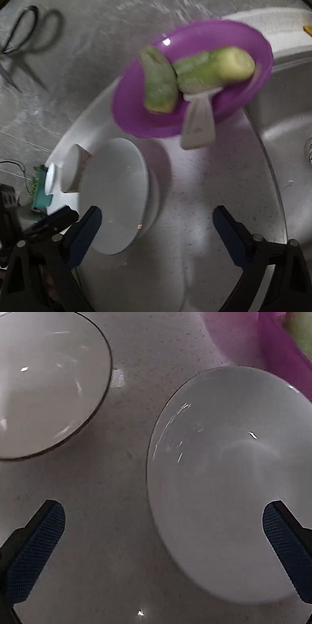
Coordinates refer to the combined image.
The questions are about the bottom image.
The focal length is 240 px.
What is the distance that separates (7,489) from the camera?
152 millimetres

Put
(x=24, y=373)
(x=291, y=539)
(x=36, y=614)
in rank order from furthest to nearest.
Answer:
1. (x=24, y=373)
2. (x=36, y=614)
3. (x=291, y=539)

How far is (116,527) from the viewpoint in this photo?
16.3 centimetres

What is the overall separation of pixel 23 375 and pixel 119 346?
0.303ft

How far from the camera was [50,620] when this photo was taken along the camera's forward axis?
13.6cm

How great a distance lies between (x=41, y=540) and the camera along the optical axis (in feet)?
0.280

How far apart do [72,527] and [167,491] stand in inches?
2.83

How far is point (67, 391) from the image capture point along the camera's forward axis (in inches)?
6.97

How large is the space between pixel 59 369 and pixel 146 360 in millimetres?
79

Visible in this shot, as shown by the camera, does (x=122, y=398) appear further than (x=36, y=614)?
Yes

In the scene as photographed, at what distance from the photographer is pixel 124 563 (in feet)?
0.519

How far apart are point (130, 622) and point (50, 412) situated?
16.4cm

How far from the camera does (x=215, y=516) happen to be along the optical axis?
179 millimetres

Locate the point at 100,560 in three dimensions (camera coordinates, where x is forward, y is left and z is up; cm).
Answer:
(15.5, 3.8, -6.4)

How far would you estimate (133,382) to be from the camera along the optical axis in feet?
0.631

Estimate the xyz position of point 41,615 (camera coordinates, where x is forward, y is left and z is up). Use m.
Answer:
(0.136, 0.081, -0.107)

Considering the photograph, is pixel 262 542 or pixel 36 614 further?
pixel 262 542

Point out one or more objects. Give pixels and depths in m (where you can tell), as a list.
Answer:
- grey dark-rimmed bowl [26, 383]: 0.168 m
- white bowl [246, 481]: 0.191 m
- purple bowl [276, 345]
